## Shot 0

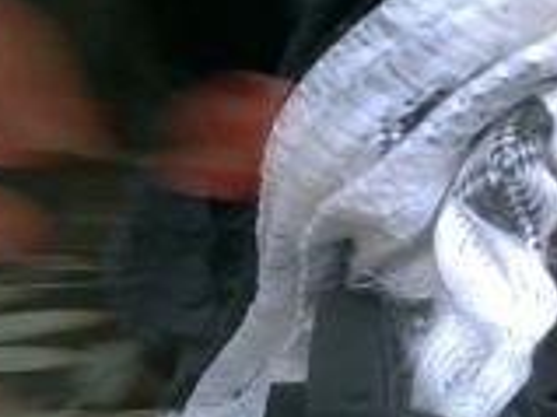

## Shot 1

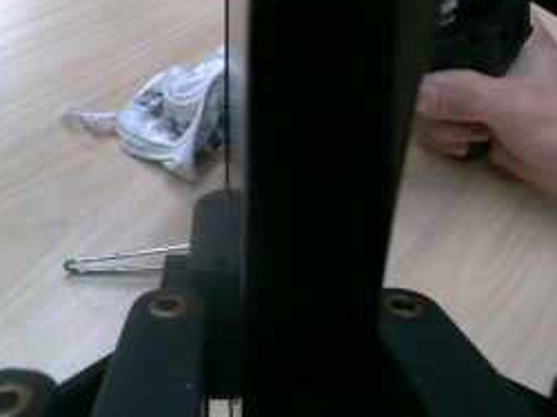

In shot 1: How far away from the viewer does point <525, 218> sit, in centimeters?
30.5

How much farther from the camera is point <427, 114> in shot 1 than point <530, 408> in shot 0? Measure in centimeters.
16.4

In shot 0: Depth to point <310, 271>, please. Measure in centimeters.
9.6

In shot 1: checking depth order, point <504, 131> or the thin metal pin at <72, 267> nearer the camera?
thin metal pin at <72, 267>

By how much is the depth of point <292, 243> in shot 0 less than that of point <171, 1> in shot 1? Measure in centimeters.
23.2

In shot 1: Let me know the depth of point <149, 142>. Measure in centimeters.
25.4

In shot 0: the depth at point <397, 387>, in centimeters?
8.2

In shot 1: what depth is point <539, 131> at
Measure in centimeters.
24.5

